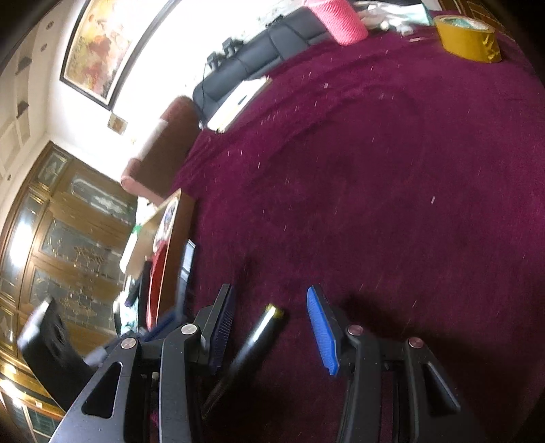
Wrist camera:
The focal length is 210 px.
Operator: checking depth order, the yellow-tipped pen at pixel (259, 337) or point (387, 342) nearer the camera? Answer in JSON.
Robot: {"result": "point (387, 342)"}
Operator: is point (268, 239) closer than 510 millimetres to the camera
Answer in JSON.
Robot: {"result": true}
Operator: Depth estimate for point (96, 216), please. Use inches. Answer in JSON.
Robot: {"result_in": 92.5}
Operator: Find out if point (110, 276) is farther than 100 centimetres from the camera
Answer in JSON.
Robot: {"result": true}
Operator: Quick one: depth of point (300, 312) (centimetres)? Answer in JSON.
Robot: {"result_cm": 15.2}
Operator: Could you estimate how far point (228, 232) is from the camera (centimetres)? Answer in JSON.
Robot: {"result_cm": 26.0}
